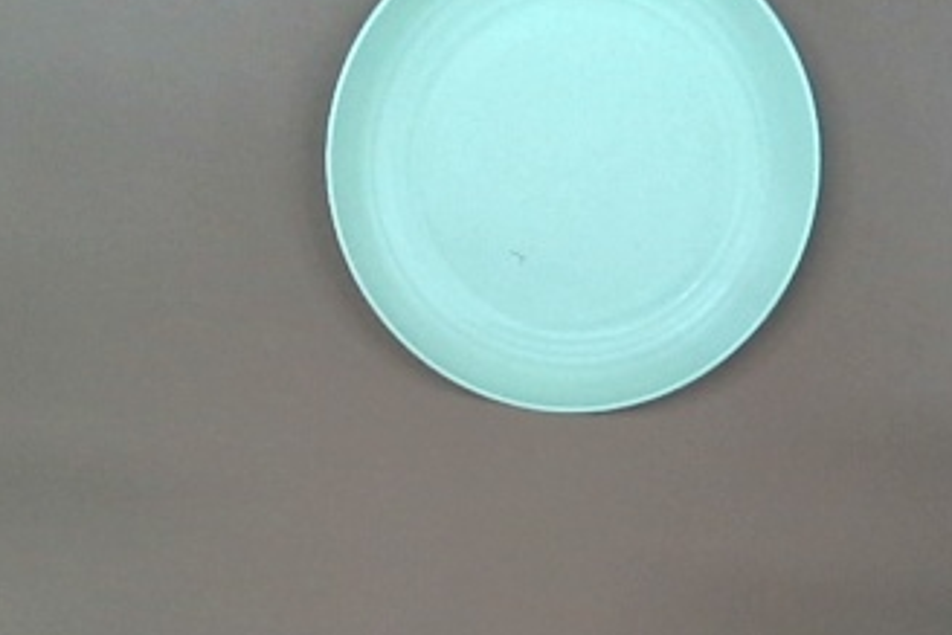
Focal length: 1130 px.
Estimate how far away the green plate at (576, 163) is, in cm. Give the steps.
Physical span ≈ 23.0 cm
Edges: (326, 160), (819, 160)
Span in pixels = 819 − 326 = 493 px
Distance from the camera = focal length × physical span / span in pixels = 1130 × 23.0 / 493 = 52.7 cm
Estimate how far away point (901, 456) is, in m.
0.57
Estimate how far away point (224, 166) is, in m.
0.55
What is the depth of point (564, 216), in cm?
53.8
